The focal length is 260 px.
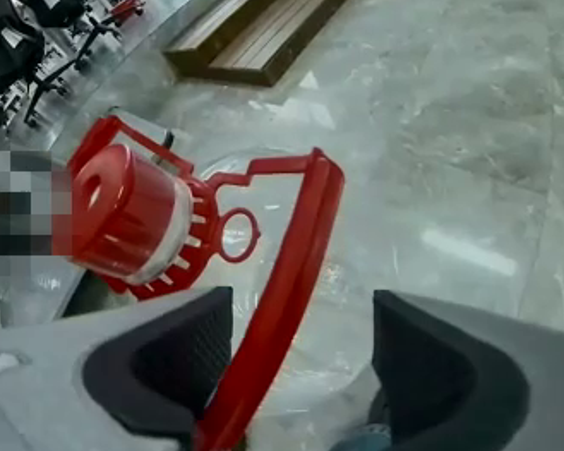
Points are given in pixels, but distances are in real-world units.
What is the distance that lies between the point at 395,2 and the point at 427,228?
3.362 ft

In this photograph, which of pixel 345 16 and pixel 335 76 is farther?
pixel 345 16

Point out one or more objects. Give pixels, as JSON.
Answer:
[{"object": "cap", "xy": [122, 201]}, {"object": "handle", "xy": [276, 278]}]

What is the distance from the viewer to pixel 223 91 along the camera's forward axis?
1009mm

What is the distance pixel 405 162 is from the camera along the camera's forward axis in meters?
0.573

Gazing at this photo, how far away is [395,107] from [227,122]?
1.996 ft

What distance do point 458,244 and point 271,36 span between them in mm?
986

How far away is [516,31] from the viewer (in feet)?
1.671

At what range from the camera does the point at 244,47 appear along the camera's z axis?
3.001ft

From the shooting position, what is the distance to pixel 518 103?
47.1 cm

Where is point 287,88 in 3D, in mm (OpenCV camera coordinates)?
(14, -495, 849)

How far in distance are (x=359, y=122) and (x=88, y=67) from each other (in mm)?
1941

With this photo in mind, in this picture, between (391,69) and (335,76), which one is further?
(335,76)

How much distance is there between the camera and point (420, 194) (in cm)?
53.6

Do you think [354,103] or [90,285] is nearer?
[354,103]

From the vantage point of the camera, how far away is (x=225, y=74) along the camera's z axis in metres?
0.970

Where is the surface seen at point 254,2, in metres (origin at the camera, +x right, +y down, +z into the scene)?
(-0.155, -1.056, 0.950)

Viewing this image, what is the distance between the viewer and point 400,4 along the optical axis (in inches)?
30.45
